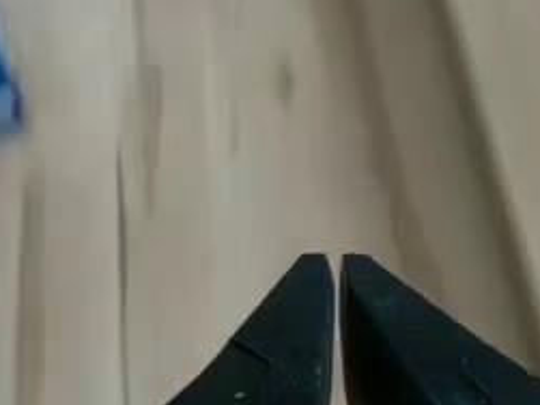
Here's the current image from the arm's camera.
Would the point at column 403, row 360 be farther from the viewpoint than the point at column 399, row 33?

No.

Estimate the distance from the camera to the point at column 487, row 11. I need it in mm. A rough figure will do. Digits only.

308

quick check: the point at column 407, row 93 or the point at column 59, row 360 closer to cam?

point at column 59, row 360

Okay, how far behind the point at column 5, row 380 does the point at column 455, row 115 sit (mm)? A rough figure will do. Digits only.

51

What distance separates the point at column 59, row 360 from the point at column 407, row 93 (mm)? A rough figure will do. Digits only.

201

